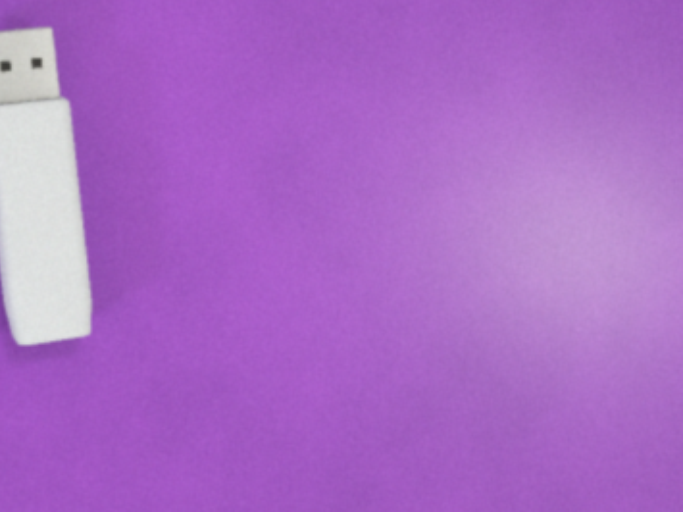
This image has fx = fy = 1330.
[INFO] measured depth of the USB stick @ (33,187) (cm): 22.6
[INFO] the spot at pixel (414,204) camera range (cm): 26.6
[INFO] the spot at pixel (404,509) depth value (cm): 27.8
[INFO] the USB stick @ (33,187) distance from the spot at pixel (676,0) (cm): 13.9
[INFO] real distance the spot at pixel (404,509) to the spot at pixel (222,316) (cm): 6.0
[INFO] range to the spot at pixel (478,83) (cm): 26.6
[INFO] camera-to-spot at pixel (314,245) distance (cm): 25.9
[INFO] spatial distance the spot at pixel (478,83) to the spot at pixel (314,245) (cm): 4.6
